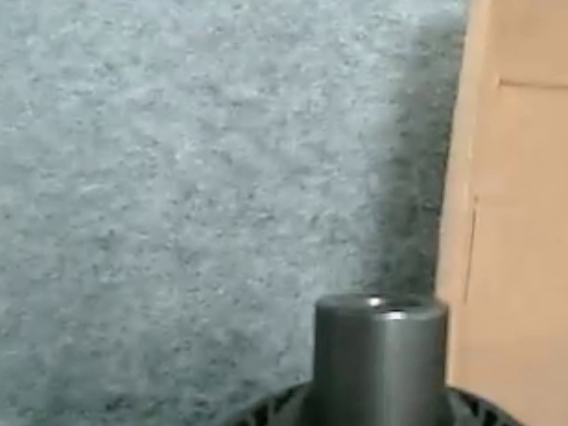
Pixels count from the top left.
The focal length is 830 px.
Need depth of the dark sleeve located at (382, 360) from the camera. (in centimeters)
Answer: It's about 11.0 centimeters away.
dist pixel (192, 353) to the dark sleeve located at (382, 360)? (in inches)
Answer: Best guess: 4.7 inches.
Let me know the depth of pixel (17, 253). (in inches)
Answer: Roughly 9.8 inches.
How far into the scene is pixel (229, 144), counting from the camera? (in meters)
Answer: The camera is 0.268 meters from pixel (229, 144).
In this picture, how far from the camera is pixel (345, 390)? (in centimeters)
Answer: Somewhere near 11.2 centimeters.
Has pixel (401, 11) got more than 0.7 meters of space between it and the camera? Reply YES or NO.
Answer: NO
